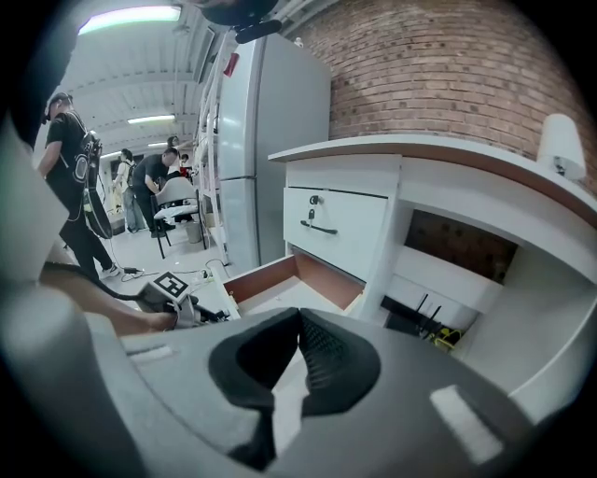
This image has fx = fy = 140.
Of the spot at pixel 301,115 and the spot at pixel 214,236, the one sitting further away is the spot at pixel 214,236.
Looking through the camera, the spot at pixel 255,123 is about 0.474 m away.
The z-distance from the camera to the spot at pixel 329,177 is 0.313 m.
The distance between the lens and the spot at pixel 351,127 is 0.714 m.
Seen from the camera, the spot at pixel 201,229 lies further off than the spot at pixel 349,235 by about 1.233 m.
